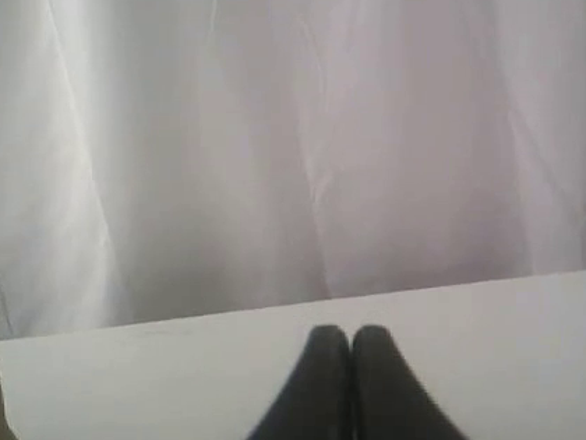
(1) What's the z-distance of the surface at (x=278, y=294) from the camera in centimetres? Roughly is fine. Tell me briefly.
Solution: About 87 cm.
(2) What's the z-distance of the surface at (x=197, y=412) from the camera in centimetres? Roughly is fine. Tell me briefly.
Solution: About 62 cm.
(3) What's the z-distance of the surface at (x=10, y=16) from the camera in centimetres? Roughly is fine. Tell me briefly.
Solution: About 76 cm.
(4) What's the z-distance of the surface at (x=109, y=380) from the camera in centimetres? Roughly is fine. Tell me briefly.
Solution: About 69 cm.
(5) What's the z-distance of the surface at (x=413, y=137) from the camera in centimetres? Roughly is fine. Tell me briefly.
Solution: About 78 cm.
